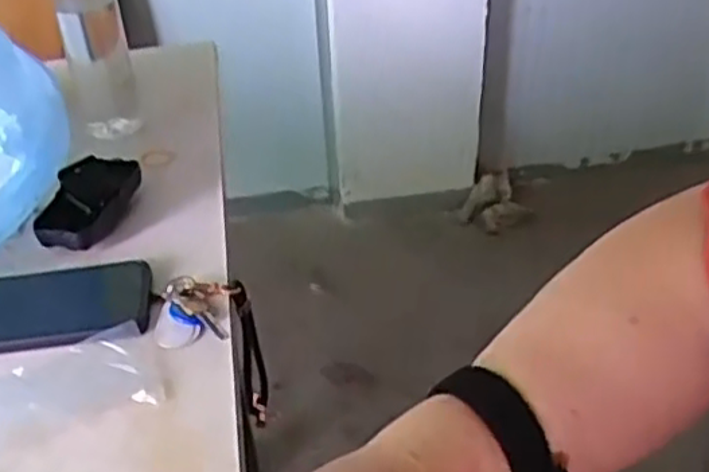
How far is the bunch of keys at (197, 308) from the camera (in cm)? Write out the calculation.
Endpoints: (154, 335), (229, 335)
Real span ~ 5.1 cm
Span in the image = 229 - 154 = 75 px
Focal length ~ 800 px
Depth = focal length * real span / span in the image = 800 * 5.1 / 75 = 54.4 cm
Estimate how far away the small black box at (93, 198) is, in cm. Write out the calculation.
Endpoints: (115, 158), (67, 249)
Real span ~ 8.3 cm
Span in the image = sqrt((115 - 67)**2 + (249 - 158)**2) = 103 px
Depth = focal length * real span / span in the image = 800 * 8.3 / 103 = 64.5 cm
